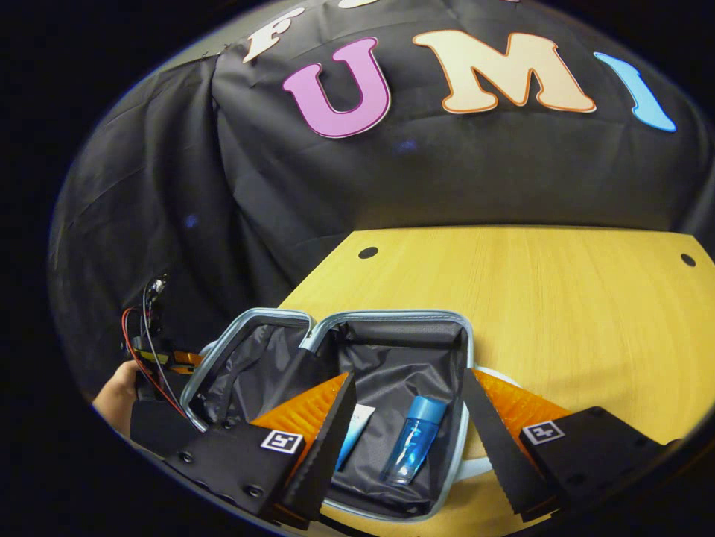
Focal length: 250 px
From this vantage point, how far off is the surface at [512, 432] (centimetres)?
5.6 centimetres
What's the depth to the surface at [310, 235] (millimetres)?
857 millimetres
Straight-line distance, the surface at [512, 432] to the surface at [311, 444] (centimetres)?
7.8 centimetres
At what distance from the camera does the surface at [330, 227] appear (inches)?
31.3 inches
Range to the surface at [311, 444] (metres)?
0.068 metres
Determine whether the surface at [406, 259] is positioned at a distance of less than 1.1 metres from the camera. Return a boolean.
True
